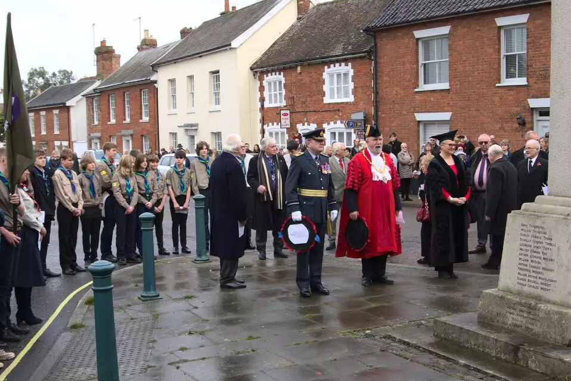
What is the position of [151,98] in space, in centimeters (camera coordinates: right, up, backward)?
(-786, 543, -4448)

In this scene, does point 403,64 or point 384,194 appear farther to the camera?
point 403,64

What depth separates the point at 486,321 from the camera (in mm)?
7034

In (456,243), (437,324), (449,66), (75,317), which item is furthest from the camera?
(449,66)

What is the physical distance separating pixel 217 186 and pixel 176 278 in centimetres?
203

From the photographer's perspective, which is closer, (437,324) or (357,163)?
(437,324)

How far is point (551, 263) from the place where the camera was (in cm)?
641

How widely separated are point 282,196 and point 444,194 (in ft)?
10.9

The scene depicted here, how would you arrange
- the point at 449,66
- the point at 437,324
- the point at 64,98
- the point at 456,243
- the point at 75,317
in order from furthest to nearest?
the point at 64,98 → the point at 449,66 → the point at 456,243 → the point at 75,317 → the point at 437,324

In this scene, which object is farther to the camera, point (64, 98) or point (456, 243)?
point (64, 98)

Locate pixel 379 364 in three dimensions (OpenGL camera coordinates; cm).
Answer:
(82, -152, -655)

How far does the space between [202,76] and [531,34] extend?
2042cm

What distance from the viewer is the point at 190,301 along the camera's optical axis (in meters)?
9.59

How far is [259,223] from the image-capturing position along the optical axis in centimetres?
1326

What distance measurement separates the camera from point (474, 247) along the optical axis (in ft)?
47.2

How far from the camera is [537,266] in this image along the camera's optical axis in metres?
6.58

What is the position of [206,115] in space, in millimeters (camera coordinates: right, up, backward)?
(-4020, 3798, -38535)

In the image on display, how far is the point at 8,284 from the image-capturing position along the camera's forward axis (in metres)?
8.31

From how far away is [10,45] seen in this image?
7.75 metres

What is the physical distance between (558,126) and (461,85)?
18.1 meters

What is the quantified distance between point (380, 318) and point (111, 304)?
3.37 metres

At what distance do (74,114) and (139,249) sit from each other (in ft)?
138

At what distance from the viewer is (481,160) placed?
1305cm
